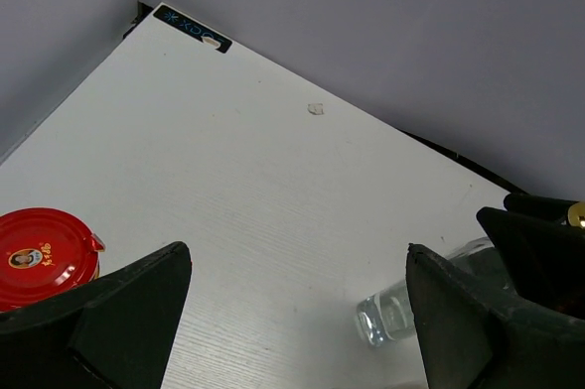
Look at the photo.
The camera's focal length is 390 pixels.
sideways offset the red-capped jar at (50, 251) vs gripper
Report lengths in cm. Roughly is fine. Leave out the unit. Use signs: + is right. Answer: -15
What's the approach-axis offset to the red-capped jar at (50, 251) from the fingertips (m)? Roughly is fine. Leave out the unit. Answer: 0.04
